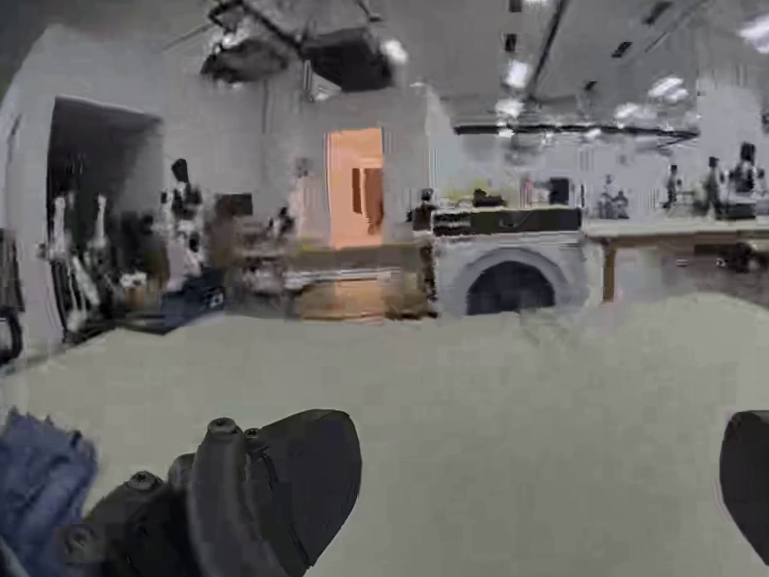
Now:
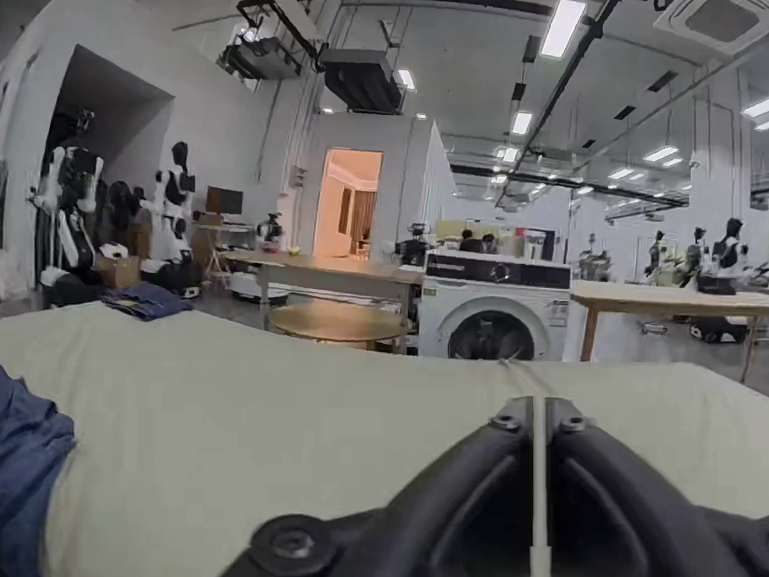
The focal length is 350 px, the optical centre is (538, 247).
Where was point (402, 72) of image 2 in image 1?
[389, 44]
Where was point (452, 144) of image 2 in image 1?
[452, 106]
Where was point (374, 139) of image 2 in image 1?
[372, 116]
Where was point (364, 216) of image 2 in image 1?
[376, 192]
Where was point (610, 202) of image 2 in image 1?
[620, 141]
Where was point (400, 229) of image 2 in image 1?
[413, 198]
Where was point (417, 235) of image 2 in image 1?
[426, 200]
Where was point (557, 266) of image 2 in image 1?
[566, 208]
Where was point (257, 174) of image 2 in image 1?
[261, 173]
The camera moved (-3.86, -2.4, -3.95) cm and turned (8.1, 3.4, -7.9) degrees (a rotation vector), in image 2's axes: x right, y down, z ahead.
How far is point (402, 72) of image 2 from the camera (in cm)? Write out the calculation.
Same point in image 1: (389, 44)
Lens distortion: too large to triangulate
Estimated depth: about 763.2 cm
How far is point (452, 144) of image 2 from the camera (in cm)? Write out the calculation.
Same point in image 1: (452, 106)
Lens distortion: too large to triangulate
Estimated depth: about 878.2 cm
